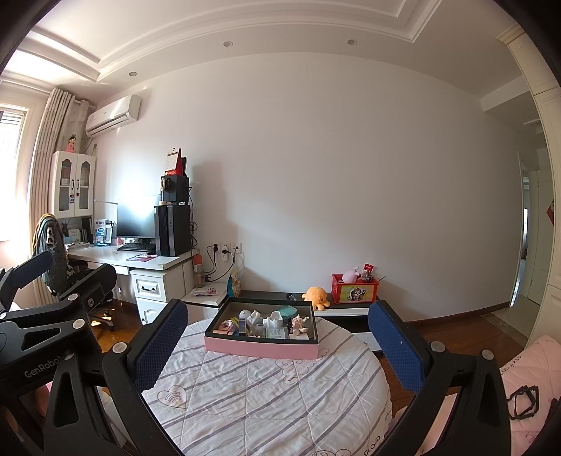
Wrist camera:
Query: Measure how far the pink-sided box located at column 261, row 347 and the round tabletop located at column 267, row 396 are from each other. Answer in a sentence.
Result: The segment joining the pink-sided box located at column 261, row 347 and the round tabletop located at column 267, row 396 has a length of 0.14 meters.
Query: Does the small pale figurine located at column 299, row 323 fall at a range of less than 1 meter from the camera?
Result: yes
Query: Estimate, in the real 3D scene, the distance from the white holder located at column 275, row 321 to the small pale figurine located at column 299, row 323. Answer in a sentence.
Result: The estimated distance from the small pale figurine located at column 299, row 323 to the white holder located at column 275, row 321 is 0.06 meters.
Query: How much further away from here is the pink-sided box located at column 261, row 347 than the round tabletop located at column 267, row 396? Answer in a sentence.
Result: How much farther the pink-sided box located at column 261, row 347 is than the round tabletop located at column 267, row 396 from the camera: 0.13 meters.
